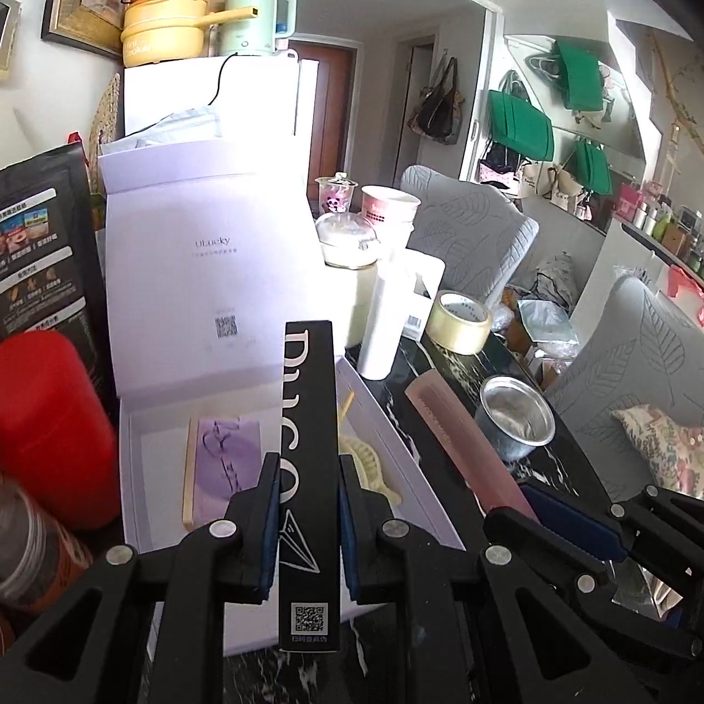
<question>Farther one, the red container @ column 30, row 406 or the long black box?</question>
<answer>the red container</answer>
<question>Is the breadth of the long black box smaller than 3 cm? Write 1 for yes and 0 for no.</question>
<answer>1</answer>
